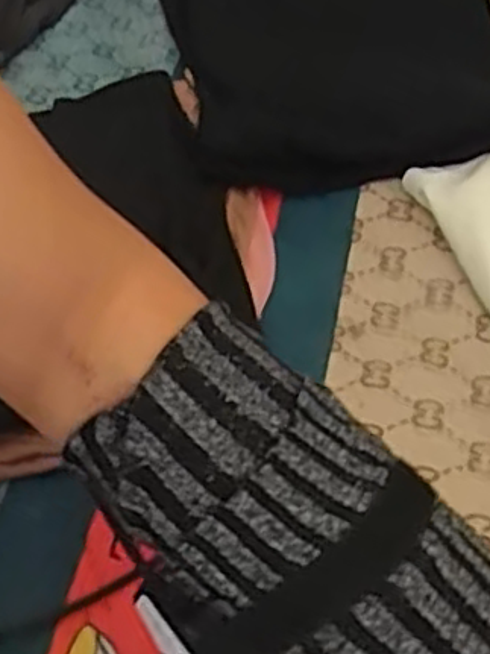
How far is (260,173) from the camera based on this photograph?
69.4 cm

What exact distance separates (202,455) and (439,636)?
104 millimetres

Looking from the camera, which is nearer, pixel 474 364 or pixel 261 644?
pixel 261 644

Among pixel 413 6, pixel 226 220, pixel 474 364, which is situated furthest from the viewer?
pixel 413 6

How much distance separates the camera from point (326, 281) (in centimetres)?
68.8

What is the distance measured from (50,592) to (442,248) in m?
0.345

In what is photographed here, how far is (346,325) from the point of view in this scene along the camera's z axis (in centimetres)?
64.4

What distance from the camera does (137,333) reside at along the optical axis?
0.352 m

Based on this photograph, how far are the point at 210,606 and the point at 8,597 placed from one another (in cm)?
23.7

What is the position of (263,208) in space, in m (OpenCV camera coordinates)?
(0.014, -0.091, 0.708)

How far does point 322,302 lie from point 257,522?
1.148 ft

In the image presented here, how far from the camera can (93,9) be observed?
2.938 feet

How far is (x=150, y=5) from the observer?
2.876 ft

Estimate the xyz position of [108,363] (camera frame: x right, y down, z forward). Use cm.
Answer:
(-5.0, 1.3, 35.4)

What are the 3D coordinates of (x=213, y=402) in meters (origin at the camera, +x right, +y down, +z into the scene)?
(-0.011, 0.027, 0.351)

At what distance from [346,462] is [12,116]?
0.174m

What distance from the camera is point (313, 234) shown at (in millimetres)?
722

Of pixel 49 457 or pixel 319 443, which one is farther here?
pixel 49 457

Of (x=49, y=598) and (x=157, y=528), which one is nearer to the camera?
(x=157, y=528)

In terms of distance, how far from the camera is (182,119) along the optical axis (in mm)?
720

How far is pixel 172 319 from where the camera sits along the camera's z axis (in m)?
0.358

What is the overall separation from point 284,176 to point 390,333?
0.495 feet

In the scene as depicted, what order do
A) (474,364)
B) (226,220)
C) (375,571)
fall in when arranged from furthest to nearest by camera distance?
(226,220) → (474,364) → (375,571)
